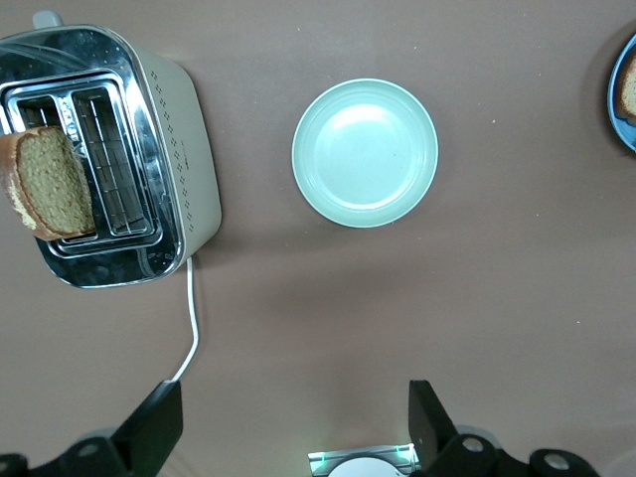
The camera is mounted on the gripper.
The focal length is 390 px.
Which vertical edge of the picture, left or right, is furthest from the toaster?
right
Where should a text box go to avoid covering the toaster, left or right?
right
